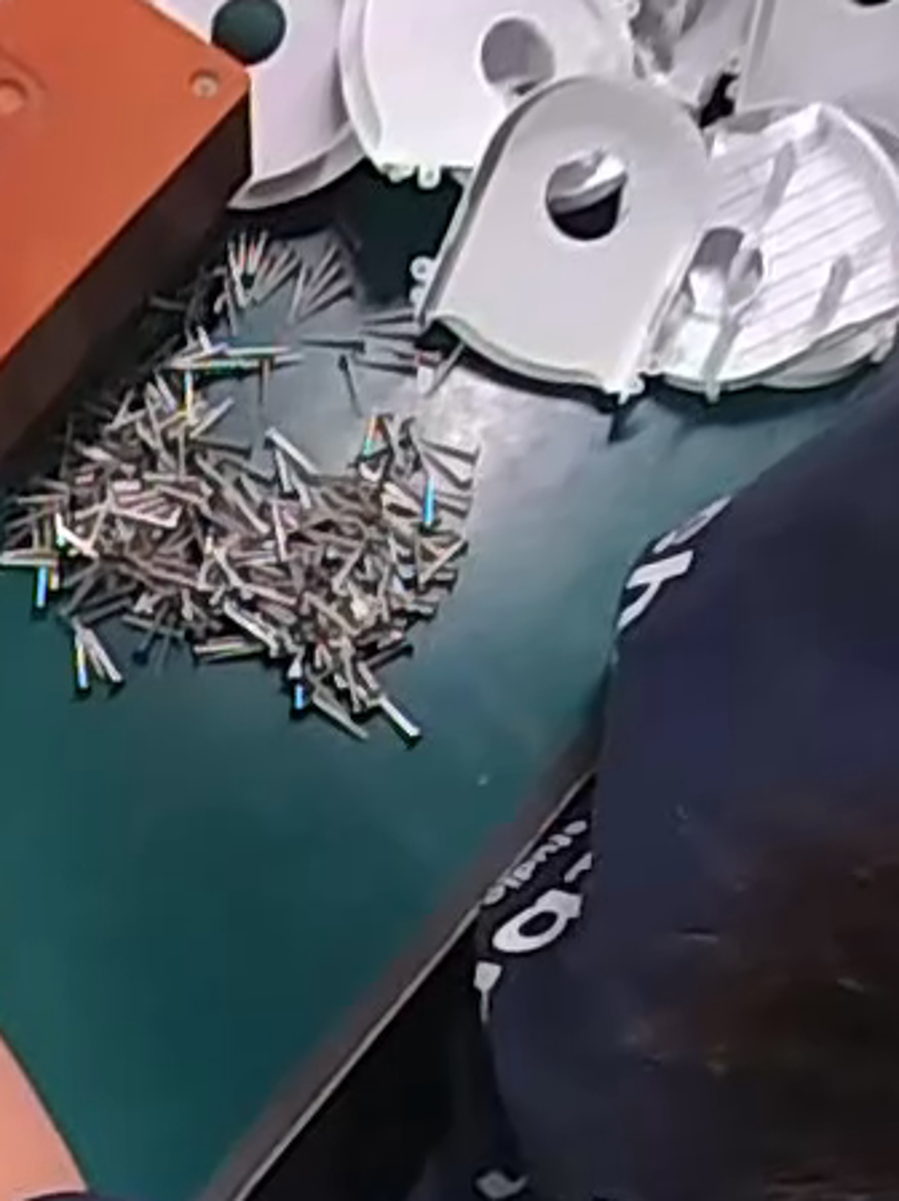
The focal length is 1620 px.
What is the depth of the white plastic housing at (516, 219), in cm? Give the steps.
Opposite edges: (641, 79), (519, 378)
True span ≈ 9.1 cm
Span in pixels = √((641 - 519)² + (378 - 79)²) = 323 px
Distance = focal length · true span / span in pixels = 1620 · 9.1 / 323 = 45.6 cm
